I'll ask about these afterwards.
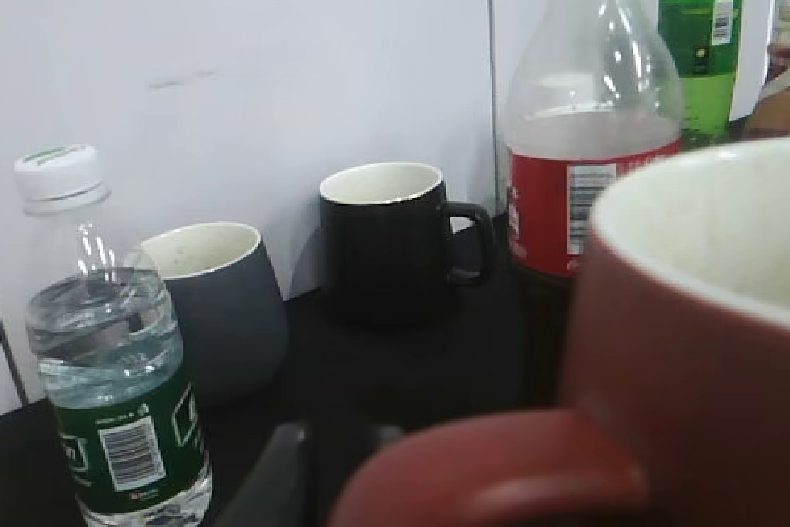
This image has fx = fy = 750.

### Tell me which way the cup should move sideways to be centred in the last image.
Right.

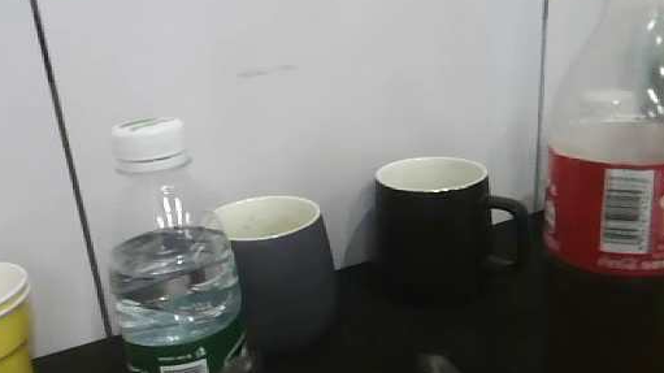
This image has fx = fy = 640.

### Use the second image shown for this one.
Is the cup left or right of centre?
Right.

